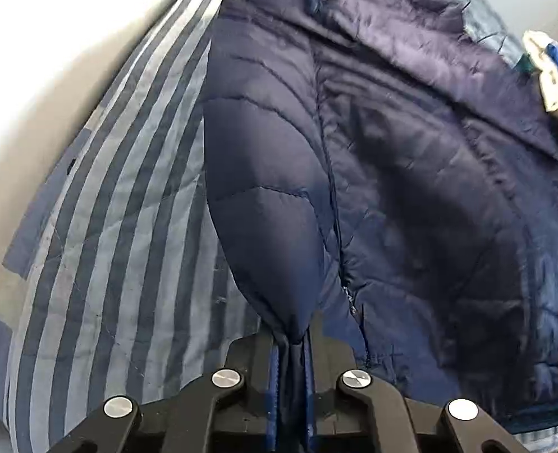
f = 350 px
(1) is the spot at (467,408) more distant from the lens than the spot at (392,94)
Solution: No
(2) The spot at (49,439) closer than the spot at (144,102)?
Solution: Yes
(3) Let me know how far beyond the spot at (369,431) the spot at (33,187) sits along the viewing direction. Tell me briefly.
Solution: The gap is 13.8 cm.
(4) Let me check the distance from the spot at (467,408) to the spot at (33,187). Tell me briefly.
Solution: Roughly 26.7 cm.
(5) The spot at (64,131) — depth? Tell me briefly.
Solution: Looks like 22.4 cm.
